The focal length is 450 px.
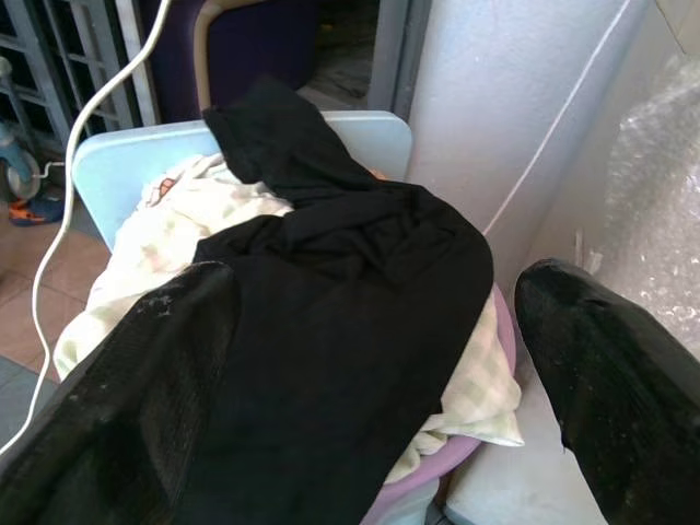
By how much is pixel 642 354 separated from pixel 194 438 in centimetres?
7.3

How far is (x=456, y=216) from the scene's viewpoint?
354mm

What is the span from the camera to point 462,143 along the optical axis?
0.910 m

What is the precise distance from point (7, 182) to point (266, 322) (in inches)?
50.52

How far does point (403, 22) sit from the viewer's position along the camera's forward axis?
76.7cm

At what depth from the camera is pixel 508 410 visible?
0.997ft

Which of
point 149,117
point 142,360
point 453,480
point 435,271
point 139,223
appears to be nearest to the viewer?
point 142,360

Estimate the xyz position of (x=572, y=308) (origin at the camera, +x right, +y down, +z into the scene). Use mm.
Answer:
(38, 8, 78)

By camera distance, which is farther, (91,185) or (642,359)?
(91,185)

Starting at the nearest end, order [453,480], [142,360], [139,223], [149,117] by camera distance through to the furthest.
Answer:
[142,360] → [139,223] → [453,480] → [149,117]

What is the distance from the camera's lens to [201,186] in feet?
1.417

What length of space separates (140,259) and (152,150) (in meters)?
0.145

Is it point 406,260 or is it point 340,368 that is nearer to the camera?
point 340,368

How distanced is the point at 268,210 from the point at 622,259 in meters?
0.295

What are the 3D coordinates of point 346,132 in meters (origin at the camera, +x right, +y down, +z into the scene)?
(-0.011, -0.152, 0.518)

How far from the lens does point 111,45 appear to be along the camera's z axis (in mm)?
1024

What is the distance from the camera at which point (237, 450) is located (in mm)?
252

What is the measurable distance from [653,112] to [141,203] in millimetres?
453

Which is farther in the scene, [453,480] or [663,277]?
[453,480]

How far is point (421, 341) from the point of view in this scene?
0.936 feet

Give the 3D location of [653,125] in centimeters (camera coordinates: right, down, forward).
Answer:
(20.4, -9.4, 30.2)

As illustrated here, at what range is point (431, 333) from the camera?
289 mm

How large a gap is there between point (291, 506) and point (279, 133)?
1.099ft
